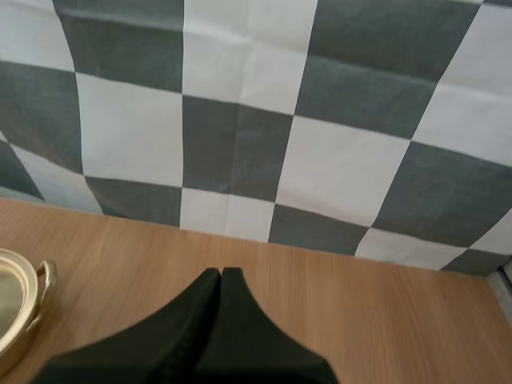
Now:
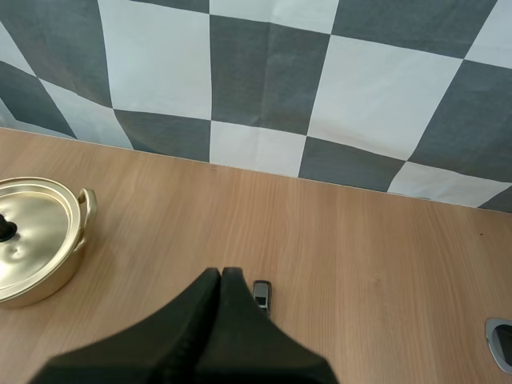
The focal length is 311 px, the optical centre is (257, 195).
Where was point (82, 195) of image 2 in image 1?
[41, 267]
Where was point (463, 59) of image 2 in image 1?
[410, 140]
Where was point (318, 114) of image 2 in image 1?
[284, 183]
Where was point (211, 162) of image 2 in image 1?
[181, 227]
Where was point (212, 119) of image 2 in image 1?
[183, 186]
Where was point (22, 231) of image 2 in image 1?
out of view
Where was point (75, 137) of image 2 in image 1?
[43, 200]
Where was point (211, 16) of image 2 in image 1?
[184, 96]
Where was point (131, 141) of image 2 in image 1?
[101, 206]
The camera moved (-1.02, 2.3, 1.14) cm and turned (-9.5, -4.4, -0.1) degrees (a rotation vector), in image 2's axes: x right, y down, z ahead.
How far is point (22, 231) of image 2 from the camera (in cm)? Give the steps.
Match in image 1: out of view, so can't triangulate
Depth ≈ 36.9 cm
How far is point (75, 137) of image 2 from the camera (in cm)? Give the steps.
Match in image 1: (43, 200)
Lens distortion: small
Corrected for the turn = (43, 200) rotated by (9.5, 4.4, 0.1) degrees = (74, 149)
Disparity in y = 149 - 137 = 12 px
Pixels from centre = 149 - 195 = -46 px
Depth = (focal length · move down - pixels from centre · move ahead) / disparity = (311 · 2.3 - (-46) · 1.14) / 12 = (715.3 - (-52.44)) / 12 = 767.74 / 12 = 64.0 cm
